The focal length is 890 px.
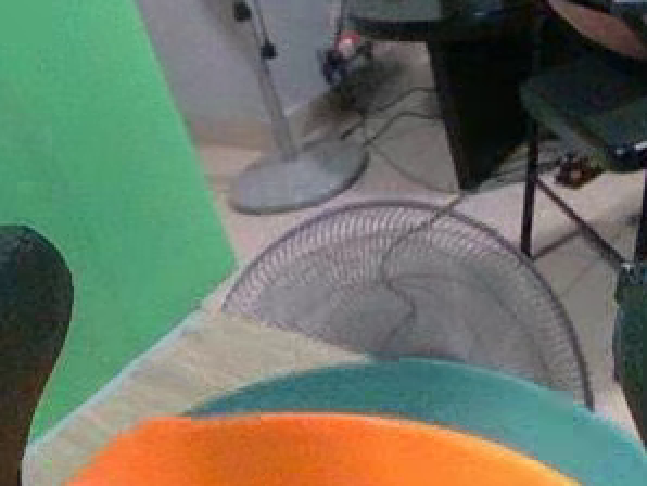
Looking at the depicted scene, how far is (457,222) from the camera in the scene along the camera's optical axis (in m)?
0.932

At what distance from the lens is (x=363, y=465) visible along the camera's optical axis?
259 millimetres

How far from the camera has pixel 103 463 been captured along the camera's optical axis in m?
0.281

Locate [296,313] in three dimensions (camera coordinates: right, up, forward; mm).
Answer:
(-29, -70, 889)

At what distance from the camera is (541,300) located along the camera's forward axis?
3.115ft

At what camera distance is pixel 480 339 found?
93.8cm

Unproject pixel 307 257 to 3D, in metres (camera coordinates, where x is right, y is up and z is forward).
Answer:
(-0.018, -0.014, 0.900)

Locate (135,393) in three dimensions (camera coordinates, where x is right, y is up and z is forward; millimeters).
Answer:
(-92, -74, 432)

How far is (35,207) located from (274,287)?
1.646ft

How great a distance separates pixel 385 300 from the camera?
0.916 metres

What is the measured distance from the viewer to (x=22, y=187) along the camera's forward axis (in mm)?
387

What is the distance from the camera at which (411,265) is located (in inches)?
36.46

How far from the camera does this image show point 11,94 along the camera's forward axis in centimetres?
37.6
